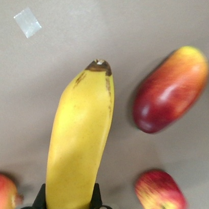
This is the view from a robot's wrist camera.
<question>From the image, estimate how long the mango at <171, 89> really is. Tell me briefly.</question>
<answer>The maximum extent of the mango at <171, 89> is roughly 11.7 centimetres.</answer>
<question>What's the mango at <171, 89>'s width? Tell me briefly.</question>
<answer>The span of the mango at <171, 89> from edge to edge is 6.3 centimetres.</answer>
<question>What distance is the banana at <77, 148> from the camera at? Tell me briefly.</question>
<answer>The distance from the camera to the banana at <77, 148> is 12.2 centimetres.</answer>
